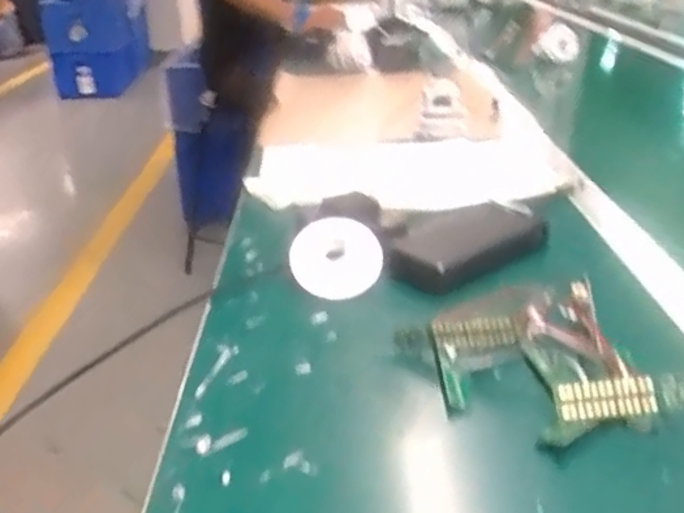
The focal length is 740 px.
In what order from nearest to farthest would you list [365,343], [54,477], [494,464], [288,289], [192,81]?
1. [494,464]
2. [365,343]
3. [288,289]
4. [54,477]
5. [192,81]

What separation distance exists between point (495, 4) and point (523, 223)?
4.165 feet

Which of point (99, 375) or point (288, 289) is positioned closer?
point (288, 289)

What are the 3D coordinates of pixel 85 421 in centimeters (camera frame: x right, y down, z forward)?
(-56.8, 36.5, 162.5)

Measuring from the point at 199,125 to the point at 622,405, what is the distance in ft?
6.010

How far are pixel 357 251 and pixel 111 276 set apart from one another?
1829 mm

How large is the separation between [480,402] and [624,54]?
108.7 cm

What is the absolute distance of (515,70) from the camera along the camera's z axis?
140.2cm

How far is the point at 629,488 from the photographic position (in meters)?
0.372

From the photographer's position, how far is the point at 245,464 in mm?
396

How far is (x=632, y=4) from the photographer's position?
1.547 metres

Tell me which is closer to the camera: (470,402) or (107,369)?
(470,402)

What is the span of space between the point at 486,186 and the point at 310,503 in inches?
23.78

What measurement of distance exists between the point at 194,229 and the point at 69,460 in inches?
31.86

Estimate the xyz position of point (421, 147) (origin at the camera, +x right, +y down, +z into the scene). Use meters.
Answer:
(0.101, -0.138, 0.933)

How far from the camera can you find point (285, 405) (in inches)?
17.65

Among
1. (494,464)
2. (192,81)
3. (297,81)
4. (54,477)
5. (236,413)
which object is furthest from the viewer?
(192,81)

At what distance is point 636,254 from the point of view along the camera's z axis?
0.654m

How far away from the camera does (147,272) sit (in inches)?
87.76

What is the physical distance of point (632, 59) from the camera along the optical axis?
133.4 cm

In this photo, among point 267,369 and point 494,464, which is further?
point 267,369

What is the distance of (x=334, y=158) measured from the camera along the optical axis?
3.687 feet

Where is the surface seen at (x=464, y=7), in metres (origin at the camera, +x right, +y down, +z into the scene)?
(0.316, -0.644, 1.899)
